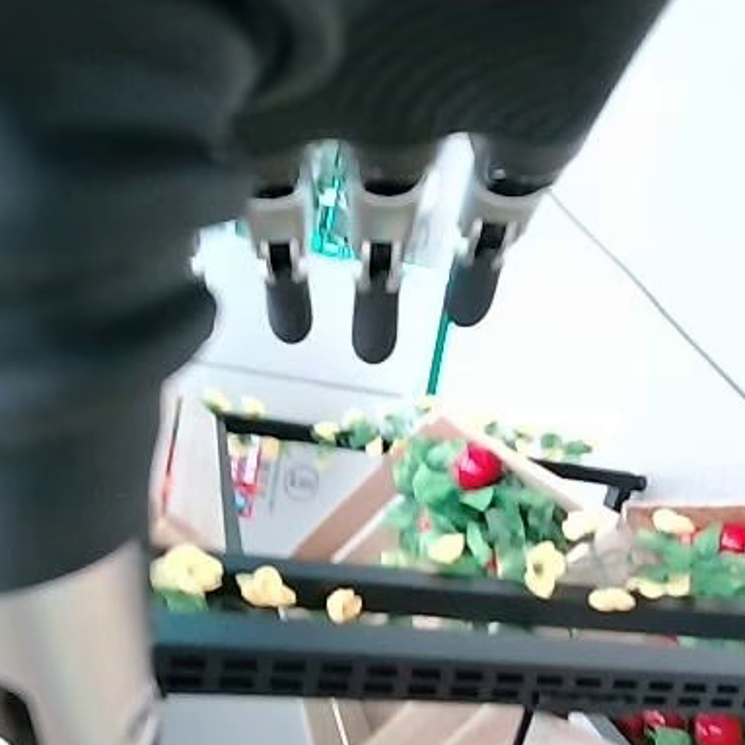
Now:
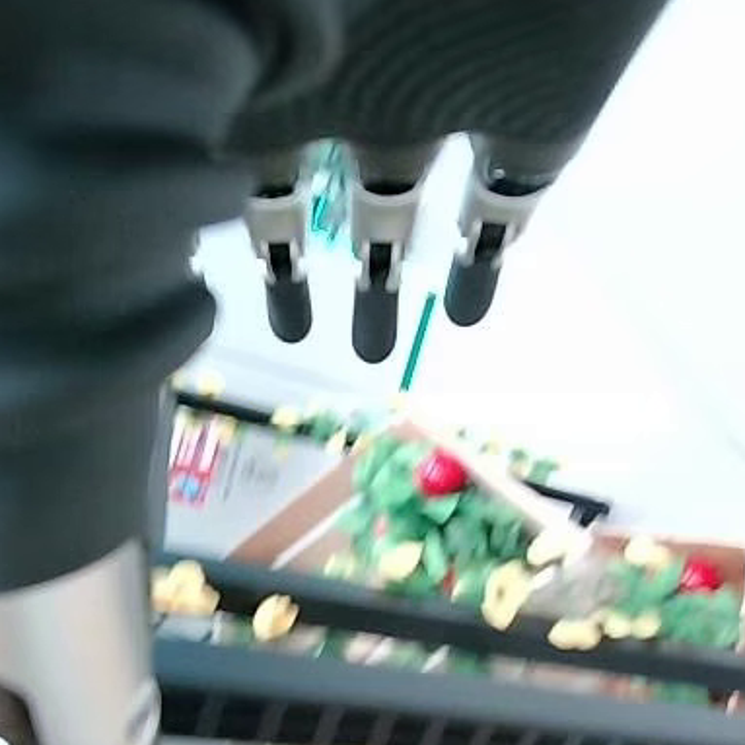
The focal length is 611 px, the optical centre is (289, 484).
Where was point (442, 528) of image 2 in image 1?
[483, 515]
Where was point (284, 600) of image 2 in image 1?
[349, 592]
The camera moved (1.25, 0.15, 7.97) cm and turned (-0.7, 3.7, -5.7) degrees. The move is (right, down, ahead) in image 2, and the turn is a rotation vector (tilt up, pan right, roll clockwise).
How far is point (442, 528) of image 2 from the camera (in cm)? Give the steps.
Same point in image 1: (483, 515)
Lens distortion: small
Without the rotation = (483, 515) rotated by (0.7, -3.7, 5.7) degrees = (437, 524)
Disparity in x = 437 - 442 = -5 px, too small to triangulate
Estimated depth ≈ 71.0 cm
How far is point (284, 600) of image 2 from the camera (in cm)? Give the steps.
Same point in image 1: (349, 592)
Lens distortion: small
Without the rotation = (349, 592) rotated by (0.7, -3.7, 5.7) degrees = (299, 587)
Disparity in x = 299 - 284 = 15 px
Pixels from centre = 299 - 289 = 10 px
Depth = (focal length * move right - pixels from centre * move ahead) / disparity = (611 * 1.25 - 10 * 7.97) / 15 = (763.75 - 79.7) / 15 = 684.05 / 15 = 45.6 cm
